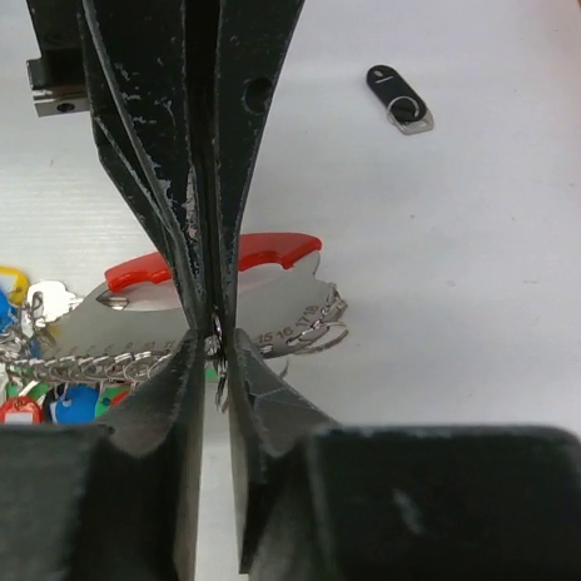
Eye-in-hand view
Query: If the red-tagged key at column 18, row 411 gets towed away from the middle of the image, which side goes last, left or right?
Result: right
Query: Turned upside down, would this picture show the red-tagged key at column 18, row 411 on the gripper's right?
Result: yes
